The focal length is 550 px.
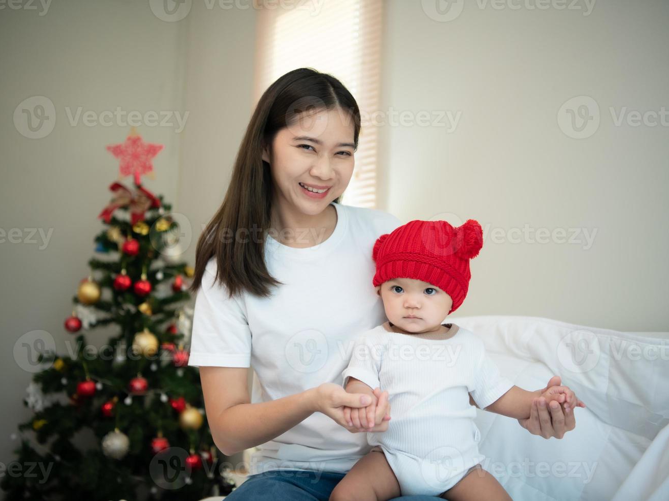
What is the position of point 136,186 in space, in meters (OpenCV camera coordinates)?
(-1.05, -0.34, 2.93)

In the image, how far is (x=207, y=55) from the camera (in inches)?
156

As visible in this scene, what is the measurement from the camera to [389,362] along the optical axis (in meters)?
1.17

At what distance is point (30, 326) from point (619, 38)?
10.9 ft

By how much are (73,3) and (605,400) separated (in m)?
3.78

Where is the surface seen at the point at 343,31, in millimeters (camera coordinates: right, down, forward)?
(47, -1184, 2972)

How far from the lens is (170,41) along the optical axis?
4.08 m

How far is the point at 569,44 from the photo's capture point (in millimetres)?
1953

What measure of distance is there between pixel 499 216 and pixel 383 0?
1.31 metres

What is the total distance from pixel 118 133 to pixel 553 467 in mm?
3344

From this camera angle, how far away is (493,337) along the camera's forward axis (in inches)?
67.1

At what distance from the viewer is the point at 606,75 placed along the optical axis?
1.84 meters

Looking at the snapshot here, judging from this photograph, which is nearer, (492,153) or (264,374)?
(264,374)

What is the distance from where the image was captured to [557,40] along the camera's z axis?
6.55 feet

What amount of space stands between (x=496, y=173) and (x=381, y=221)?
34.1 inches

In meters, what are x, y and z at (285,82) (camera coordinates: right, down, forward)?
(-0.12, -0.41, 1.32)

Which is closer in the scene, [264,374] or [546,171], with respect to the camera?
[264,374]

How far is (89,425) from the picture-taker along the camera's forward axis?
8.97 feet

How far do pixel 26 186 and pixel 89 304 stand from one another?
103 cm

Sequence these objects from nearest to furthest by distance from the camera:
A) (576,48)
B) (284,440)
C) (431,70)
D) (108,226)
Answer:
(284,440), (576,48), (431,70), (108,226)

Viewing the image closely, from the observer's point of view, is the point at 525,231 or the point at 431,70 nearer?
the point at 525,231

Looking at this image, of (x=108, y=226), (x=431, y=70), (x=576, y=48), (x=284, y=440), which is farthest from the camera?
(x=108, y=226)

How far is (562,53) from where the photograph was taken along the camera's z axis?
1.97 metres
